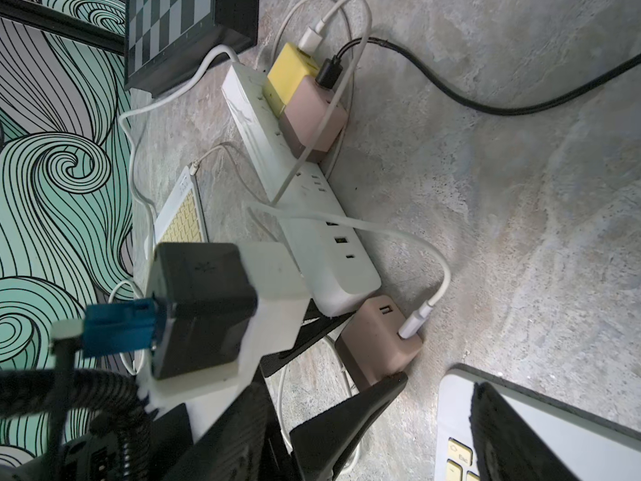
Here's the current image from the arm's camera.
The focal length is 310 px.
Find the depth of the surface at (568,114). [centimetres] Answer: 12.4 cm.
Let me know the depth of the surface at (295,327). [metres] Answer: 0.137 m.
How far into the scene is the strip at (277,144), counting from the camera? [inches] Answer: 9.3 in.
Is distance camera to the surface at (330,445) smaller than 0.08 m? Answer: No.
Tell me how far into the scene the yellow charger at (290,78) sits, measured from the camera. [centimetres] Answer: 23.8 cm.
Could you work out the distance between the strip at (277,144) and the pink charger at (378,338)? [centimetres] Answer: 15.0 cm.
